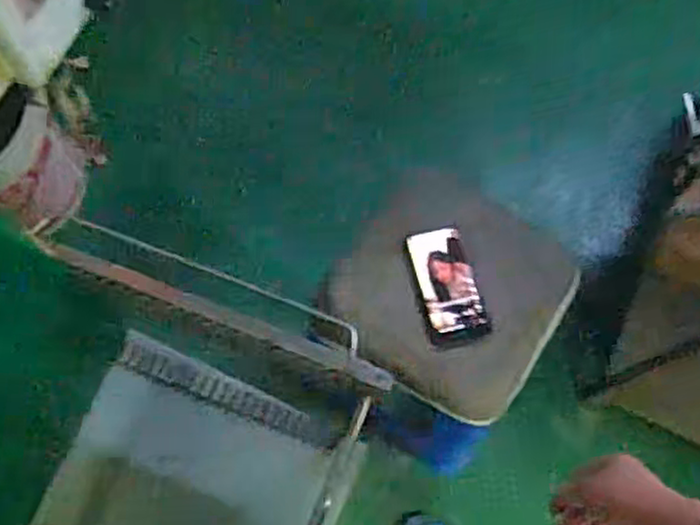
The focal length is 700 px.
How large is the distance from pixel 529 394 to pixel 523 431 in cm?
7.6

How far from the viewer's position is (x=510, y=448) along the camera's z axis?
4.569 ft

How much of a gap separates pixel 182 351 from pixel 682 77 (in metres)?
0.99

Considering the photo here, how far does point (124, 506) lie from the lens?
0.85m

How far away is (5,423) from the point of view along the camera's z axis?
0.83 m

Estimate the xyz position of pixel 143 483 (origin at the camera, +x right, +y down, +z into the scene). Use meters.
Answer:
(-0.252, 0.270, 0.856)

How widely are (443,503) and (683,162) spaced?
754 mm

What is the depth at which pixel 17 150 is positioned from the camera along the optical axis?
1158 mm

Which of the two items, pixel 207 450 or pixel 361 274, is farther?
pixel 361 274

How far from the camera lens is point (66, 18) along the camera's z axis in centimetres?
63.9

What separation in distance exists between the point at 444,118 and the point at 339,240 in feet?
0.75

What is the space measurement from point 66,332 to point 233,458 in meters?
0.25

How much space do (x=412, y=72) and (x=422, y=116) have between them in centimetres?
6.3

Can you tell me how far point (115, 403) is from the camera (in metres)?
0.86

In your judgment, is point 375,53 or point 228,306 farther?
point 375,53

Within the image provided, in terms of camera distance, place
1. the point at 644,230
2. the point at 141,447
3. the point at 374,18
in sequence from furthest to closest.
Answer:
the point at 644,230
the point at 374,18
the point at 141,447

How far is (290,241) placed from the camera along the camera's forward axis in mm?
1045

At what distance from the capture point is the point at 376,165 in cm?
99.5

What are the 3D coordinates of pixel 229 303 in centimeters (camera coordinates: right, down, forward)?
(-15.0, 5.0, 87.2)

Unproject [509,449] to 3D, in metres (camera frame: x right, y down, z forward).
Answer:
(0.313, 0.369, 1.394)

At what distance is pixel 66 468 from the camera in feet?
2.76

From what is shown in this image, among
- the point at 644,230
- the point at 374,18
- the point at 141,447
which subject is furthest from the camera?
the point at 644,230

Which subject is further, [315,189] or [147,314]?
[315,189]
